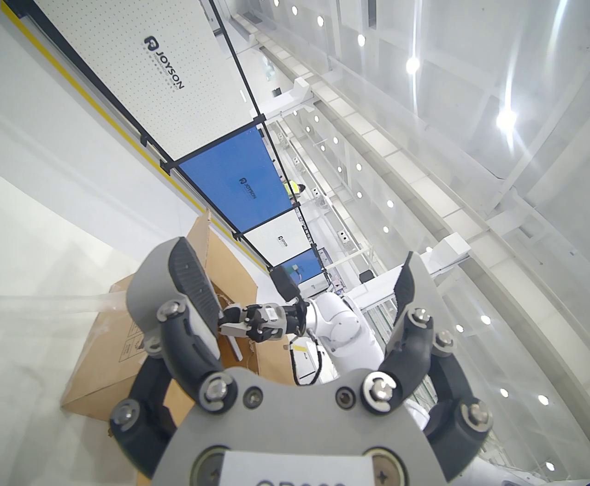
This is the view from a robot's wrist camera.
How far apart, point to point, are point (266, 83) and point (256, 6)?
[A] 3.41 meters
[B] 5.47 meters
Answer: [B]
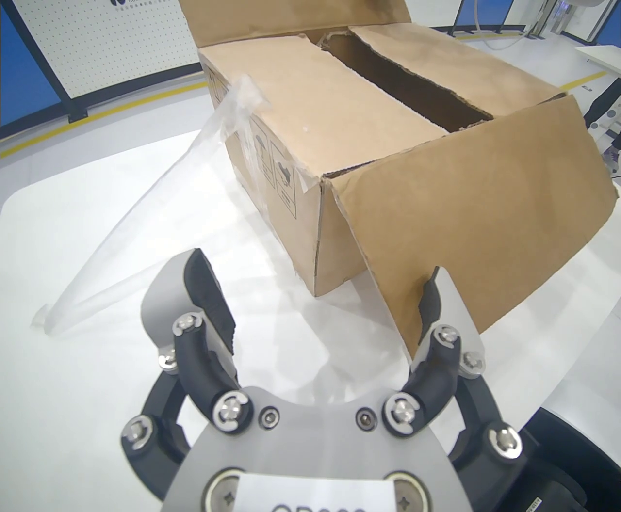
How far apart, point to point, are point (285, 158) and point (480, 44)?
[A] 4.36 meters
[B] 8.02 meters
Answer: [A]
